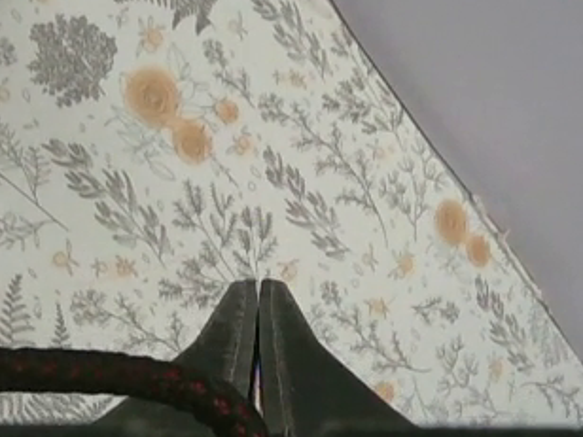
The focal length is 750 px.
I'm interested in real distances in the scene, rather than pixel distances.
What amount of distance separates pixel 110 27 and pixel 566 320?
50.6 centimetres

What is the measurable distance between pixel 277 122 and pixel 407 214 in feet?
0.474

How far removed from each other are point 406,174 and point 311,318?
156 mm

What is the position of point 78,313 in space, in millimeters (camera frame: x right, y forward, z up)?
(-133, 460, -59)

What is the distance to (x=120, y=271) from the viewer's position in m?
0.479

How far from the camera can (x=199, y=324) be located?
50.7 centimetres

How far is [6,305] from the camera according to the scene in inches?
17.18

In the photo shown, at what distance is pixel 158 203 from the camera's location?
49.9 cm

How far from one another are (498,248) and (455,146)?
10.6 centimetres

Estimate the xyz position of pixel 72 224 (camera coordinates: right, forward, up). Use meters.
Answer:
(-0.138, 0.464, -0.003)

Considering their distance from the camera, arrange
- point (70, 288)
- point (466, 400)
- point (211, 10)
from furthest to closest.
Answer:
1. point (466, 400)
2. point (211, 10)
3. point (70, 288)

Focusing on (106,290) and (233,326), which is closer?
(233,326)

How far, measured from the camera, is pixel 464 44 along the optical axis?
1.912 ft

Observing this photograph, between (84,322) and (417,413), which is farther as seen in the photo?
(417,413)

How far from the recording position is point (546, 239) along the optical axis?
2.214 ft

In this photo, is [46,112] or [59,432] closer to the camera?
[59,432]

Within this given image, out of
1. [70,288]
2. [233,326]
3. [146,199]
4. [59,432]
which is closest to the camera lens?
[59,432]

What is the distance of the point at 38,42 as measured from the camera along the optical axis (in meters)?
0.463

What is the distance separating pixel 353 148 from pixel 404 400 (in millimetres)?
207

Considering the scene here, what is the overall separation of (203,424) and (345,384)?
0.070ft

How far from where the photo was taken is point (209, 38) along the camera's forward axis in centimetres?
53.6

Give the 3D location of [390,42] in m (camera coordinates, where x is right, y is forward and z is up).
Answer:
(0.083, 0.622, 0.148)

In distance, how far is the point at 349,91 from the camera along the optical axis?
0.607 m
